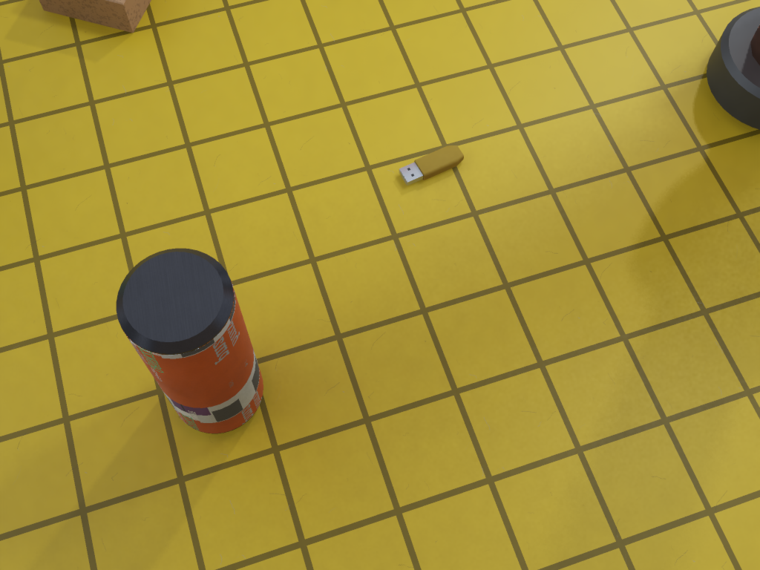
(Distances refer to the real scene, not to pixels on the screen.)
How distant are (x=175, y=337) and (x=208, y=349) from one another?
1.7 cm

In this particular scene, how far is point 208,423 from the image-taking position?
0.475 m

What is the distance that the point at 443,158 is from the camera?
0.573m

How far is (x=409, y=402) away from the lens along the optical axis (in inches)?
19.98

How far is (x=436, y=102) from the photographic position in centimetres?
60.3

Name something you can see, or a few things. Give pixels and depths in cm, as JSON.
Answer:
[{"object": "plug", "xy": [432, 164], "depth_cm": 57.1}]

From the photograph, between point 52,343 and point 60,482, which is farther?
point 52,343

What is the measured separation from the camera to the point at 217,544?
1.545ft

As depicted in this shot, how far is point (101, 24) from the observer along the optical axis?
62.8 cm

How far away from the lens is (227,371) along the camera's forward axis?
423 millimetres

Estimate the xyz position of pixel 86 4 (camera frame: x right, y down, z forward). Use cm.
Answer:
(-20.8, -19.9, 61.2)

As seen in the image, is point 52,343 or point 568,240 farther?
point 568,240

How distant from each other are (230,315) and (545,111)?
31.0 cm

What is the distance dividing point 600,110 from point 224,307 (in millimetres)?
337

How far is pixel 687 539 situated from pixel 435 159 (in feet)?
0.911

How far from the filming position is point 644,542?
1.557 ft

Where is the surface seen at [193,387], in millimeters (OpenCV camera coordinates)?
(-91, 50, 421)

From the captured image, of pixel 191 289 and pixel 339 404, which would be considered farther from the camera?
pixel 339 404
